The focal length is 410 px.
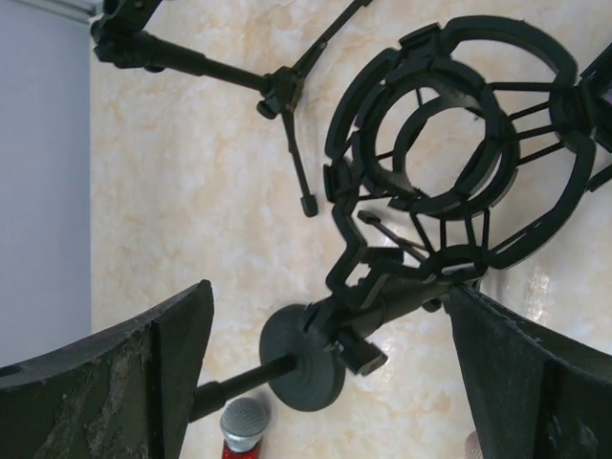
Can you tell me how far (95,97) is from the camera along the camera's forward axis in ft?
2.392

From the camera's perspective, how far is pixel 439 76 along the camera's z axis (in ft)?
0.508

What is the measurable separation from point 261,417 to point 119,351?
0.413 metres

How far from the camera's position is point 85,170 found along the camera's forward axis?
802 millimetres

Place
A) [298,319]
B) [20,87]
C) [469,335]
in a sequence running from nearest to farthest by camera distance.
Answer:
[469,335], [298,319], [20,87]

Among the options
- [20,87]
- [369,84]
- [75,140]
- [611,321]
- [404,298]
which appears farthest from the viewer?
[75,140]

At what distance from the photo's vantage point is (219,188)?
51.8 cm

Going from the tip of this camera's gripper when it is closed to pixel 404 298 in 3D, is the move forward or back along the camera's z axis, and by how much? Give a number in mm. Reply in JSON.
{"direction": "forward", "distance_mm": 51}

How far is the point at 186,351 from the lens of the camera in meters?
0.122

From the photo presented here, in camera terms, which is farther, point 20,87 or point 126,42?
point 20,87

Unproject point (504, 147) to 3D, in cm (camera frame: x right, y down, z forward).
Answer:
(7.4, -3.1, 14.9)

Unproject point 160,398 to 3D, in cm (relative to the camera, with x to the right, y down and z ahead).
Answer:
(-3.6, 4.2, 10.6)

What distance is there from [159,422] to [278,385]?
1.172 feet

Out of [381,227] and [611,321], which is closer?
[611,321]

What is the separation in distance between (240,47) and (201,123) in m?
0.110

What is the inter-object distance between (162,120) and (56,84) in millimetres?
298

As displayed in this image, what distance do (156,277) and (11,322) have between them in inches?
12.65

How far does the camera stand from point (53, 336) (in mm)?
796

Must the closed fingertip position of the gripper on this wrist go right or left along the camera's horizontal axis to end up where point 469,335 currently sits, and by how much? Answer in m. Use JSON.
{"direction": "right", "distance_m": 0.040}

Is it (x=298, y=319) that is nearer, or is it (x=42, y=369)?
(x=42, y=369)

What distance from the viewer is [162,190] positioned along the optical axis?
23.76 inches

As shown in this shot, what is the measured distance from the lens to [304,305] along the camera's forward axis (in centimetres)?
43.4

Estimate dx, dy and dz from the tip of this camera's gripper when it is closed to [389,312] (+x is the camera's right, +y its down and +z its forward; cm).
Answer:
(3.1, 1.8, 4.5)

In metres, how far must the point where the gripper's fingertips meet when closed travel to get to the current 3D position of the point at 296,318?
0.281

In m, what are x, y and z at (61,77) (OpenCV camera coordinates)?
(-0.425, -0.265, 0.757)

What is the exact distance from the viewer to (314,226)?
419 mm

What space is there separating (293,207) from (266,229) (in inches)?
1.85
